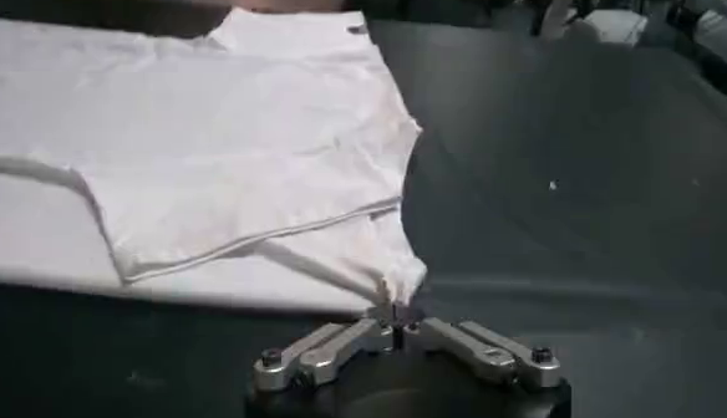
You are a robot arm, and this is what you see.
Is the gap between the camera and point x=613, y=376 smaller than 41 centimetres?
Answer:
yes
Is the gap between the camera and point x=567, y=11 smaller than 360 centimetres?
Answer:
yes
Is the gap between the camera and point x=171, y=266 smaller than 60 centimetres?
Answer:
yes
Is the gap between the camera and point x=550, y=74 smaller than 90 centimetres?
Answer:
yes
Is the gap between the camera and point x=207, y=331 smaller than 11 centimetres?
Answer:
no
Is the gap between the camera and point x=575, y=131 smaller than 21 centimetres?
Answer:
no
